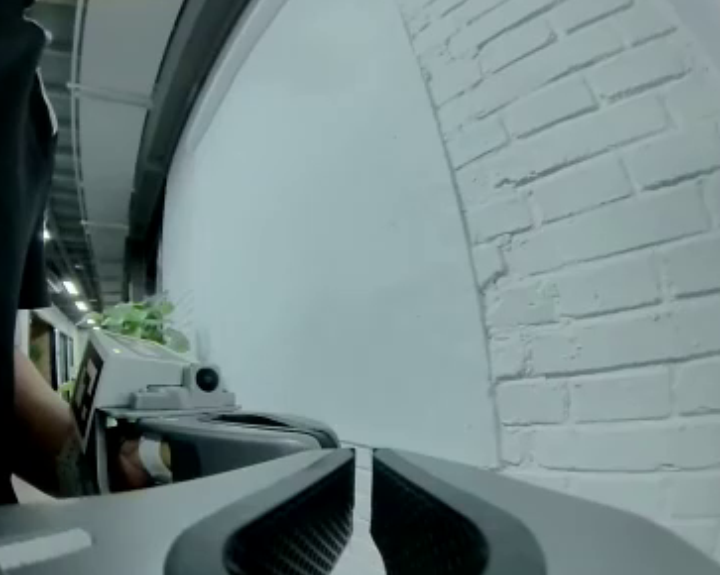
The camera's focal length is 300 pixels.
What depth does the camera see the surface at (x=131, y=213) at?
Answer:
284.1 cm
The surface at (x=385, y=377) vs the surface at (x=338, y=248): is the first one farther from the camera?
Answer:
No
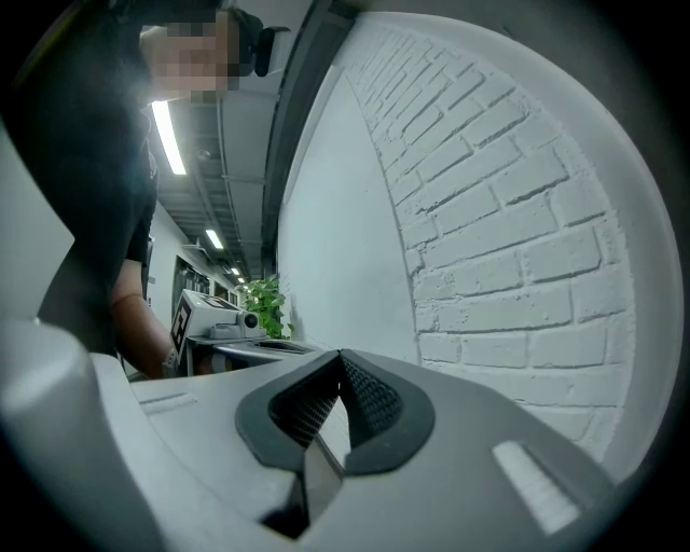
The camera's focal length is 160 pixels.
What depth does the camera see the surface at (x=344, y=347) at?
Answer:
63.8 cm
The surface at (x=398, y=266) vs the surface at (x=335, y=203): is the first one farther from the camera?
Answer:
No
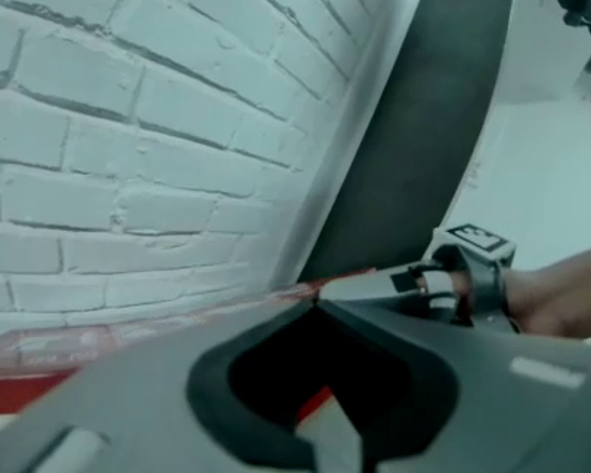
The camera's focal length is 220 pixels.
What depth does the camera see the surface at (x=486, y=56) at?
Answer:
23.3 cm
The surface at (x=254, y=249) vs the surface at (x=142, y=116): is the first one farther from the camera?
Answer:
Yes
